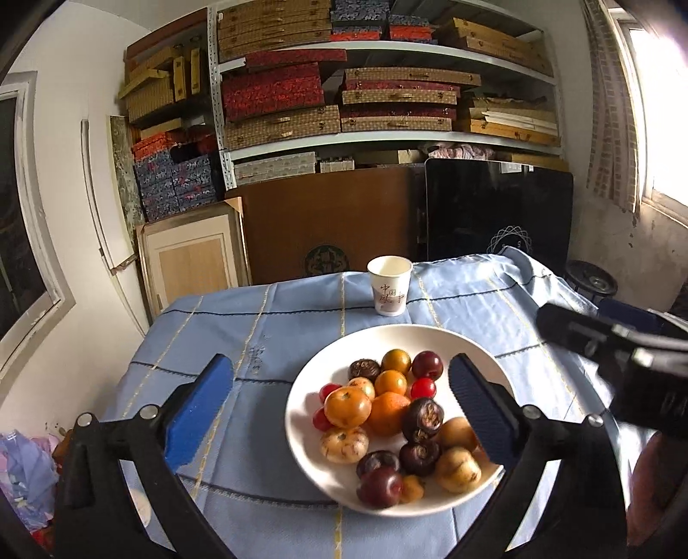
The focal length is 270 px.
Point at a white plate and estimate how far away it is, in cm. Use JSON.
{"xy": [434, 339], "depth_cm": 34.4}
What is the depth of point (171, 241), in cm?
114.2
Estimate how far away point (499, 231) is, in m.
1.142
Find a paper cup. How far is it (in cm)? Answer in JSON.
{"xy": [389, 285], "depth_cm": 40.8}
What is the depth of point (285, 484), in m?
0.209
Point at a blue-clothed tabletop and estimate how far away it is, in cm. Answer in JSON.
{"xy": [267, 331], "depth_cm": 43.8}
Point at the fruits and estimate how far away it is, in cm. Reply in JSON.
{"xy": [387, 413], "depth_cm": 23.1}
